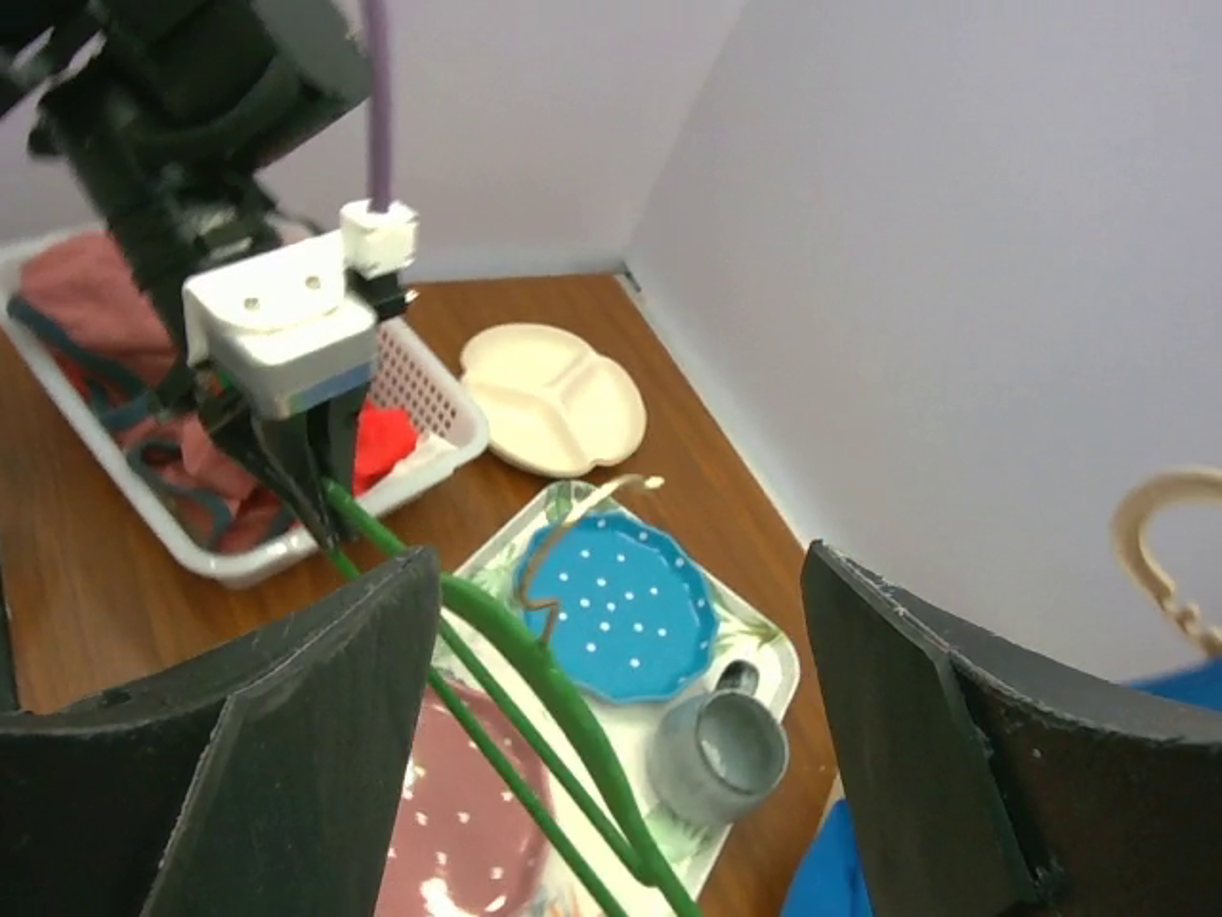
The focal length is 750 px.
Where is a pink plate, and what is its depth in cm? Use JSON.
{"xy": [468, 851], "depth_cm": 52.0}
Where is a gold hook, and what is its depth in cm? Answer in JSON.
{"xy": [621, 482], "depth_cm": 78.8}
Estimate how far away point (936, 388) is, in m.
0.740
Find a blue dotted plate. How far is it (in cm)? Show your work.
Location: (634, 635)
Opposite edges: (561, 539), (688, 685)
Size in pixels = √((688 - 561)² + (685 - 539)²) = 194 px
Actual size ≈ 17.7 cm
Depth = focal length × actual size / size in pixels = 750 × 17.7 / 194 = 68.4 cm
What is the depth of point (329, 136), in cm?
72.0
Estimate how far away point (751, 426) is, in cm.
94.0
